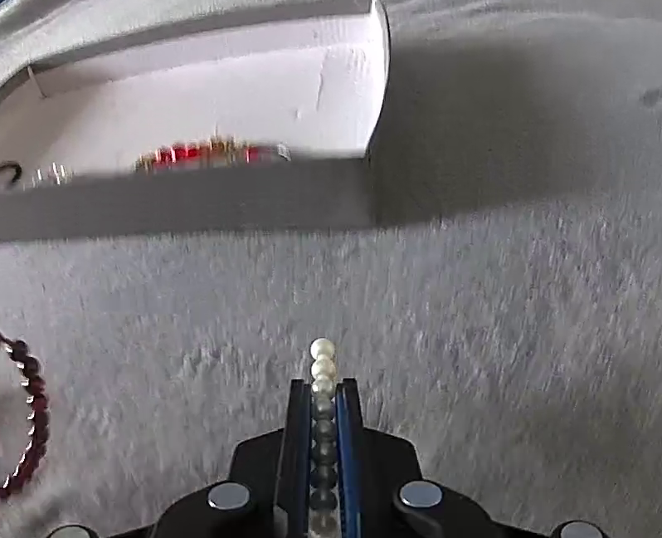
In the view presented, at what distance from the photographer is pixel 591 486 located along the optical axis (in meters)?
0.119

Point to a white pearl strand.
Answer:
[323, 369]

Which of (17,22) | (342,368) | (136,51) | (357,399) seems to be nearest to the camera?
(357,399)

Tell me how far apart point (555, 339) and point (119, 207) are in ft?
0.586

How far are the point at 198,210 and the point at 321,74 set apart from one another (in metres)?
0.145

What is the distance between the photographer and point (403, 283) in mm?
181

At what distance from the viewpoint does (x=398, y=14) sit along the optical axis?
0.391 meters

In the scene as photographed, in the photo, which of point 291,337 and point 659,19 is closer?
point 291,337

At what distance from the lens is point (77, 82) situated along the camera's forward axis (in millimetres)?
360

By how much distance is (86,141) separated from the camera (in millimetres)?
296

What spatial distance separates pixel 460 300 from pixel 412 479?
0.311ft

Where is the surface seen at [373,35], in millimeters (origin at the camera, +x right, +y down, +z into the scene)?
(29, -153, 311)

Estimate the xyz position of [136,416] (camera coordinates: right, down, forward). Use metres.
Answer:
(-0.064, 0.048, 0.155)

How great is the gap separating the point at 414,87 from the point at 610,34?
7.77 inches

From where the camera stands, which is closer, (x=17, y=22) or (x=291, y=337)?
(x=291, y=337)

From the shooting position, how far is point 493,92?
10.80 inches

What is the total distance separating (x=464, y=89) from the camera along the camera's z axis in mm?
279

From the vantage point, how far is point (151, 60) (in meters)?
0.346
